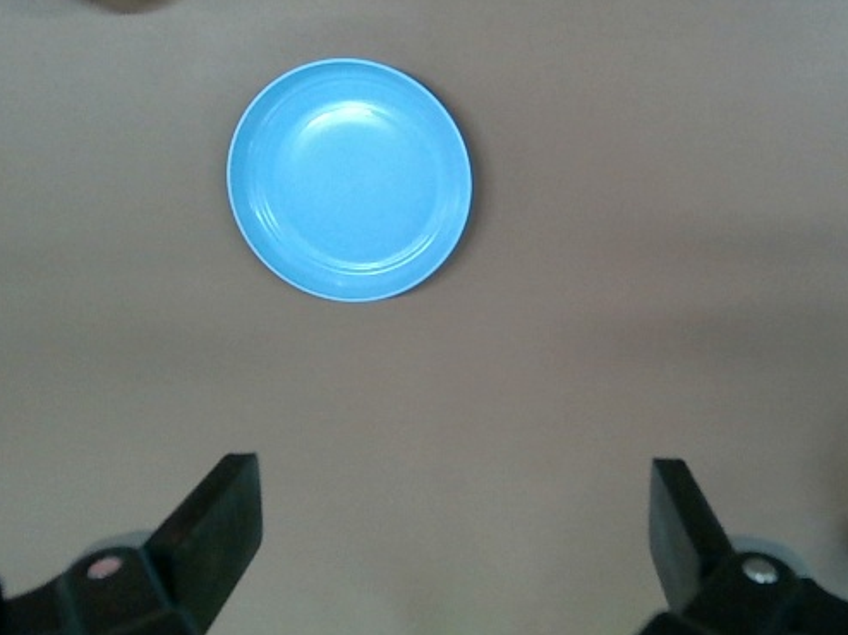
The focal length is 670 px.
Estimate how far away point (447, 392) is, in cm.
59.8
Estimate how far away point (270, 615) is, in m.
0.65
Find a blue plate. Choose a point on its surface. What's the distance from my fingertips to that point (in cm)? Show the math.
Where the fingertips would meet: at (461, 474), depth ≈ 16.4 cm
Blue plate: at (349, 179), depth ≈ 55.4 cm
Ahead = object depth - fingertip depth = 55.4 - 16.4 = 39.0 cm
Right of the fingertips ≈ -11.9 cm
Down from the fingertips ≈ -10.4 cm
Distance = sqrt(ahead^2 + right^2 + down^2) = sqrt(39.0^2 + (-11.9)^2 + (-10.4)^2) = 42.1 cm
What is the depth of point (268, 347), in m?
0.59
